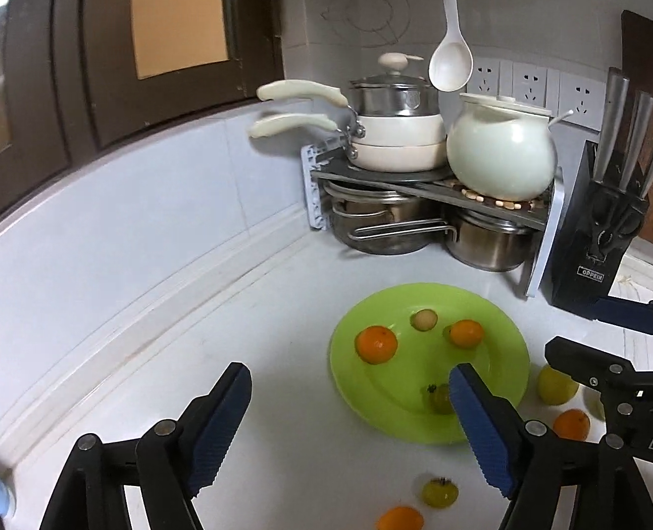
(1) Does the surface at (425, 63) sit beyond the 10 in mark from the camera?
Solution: Yes.
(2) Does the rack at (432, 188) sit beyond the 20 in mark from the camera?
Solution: No.
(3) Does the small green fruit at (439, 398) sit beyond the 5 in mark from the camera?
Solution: Yes.
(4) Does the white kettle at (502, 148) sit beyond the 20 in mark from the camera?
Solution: No.
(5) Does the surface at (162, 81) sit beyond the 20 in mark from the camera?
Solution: No.
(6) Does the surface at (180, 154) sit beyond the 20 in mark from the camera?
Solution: No.
